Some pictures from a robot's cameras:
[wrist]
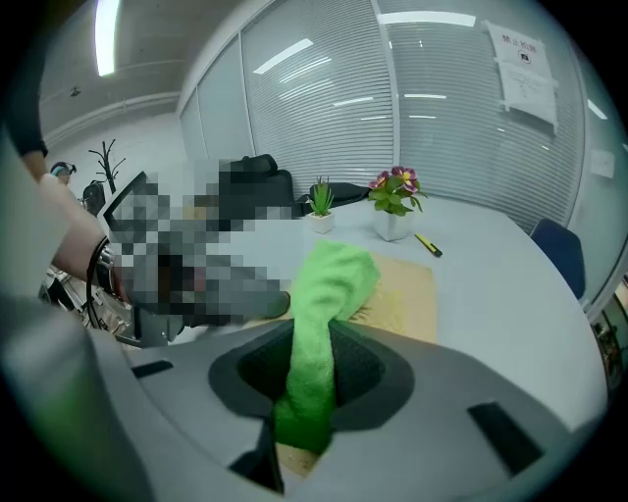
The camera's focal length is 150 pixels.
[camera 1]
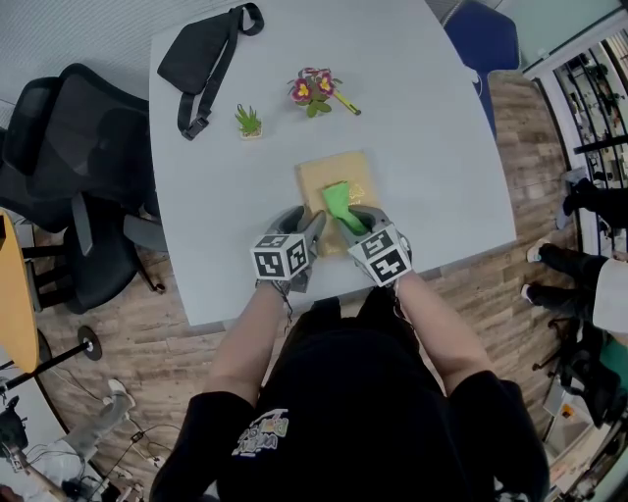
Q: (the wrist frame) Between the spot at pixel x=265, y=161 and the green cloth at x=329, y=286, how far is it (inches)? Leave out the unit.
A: 42.5
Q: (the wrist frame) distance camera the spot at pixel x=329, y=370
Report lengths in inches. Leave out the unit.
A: 3.4
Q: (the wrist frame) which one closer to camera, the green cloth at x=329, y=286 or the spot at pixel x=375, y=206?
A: green cloth at x=329, y=286
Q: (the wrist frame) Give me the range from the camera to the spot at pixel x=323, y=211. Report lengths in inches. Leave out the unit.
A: 13.9
